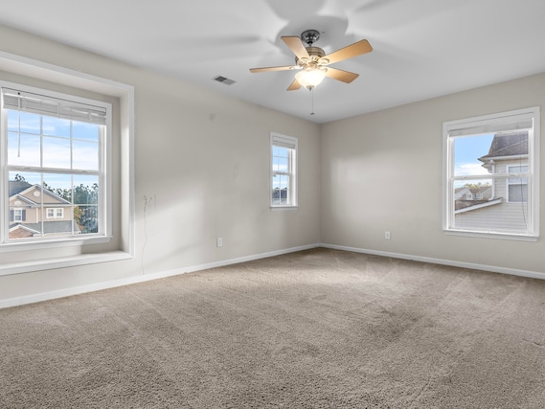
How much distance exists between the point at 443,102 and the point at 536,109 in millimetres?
1131

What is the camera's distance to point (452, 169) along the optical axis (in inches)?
187

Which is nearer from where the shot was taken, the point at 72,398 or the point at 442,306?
the point at 72,398

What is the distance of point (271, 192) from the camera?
543 centimetres

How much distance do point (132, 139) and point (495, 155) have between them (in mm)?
4949

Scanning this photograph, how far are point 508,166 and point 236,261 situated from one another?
164 inches

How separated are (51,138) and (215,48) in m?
2.08

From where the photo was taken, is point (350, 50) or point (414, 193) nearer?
point (350, 50)

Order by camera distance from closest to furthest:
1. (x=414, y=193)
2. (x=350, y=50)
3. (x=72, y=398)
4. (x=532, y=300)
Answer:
1. (x=72, y=398)
2. (x=350, y=50)
3. (x=532, y=300)
4. (x=414, y=193)

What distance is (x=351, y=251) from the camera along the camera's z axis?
5.88 m

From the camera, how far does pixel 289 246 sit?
5.80 meters

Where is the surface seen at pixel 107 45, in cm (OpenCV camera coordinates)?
(-175, -169, 317)

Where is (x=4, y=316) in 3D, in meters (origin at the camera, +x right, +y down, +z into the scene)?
(-2.34, 0.98, 2.59)

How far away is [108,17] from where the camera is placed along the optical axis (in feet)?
8.81

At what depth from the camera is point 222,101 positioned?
15.2 feet

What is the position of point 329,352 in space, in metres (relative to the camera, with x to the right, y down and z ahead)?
(0.38, 0.99, 2.03)

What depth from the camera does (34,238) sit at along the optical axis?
3229mm

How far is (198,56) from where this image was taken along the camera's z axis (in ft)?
11.3

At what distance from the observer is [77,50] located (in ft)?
10.6

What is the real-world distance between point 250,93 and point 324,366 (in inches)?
154

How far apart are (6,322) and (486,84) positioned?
6.14 metres

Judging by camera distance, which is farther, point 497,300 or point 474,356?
point 497,300

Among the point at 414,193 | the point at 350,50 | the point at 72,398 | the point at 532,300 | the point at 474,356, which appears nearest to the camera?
the point at 72,398
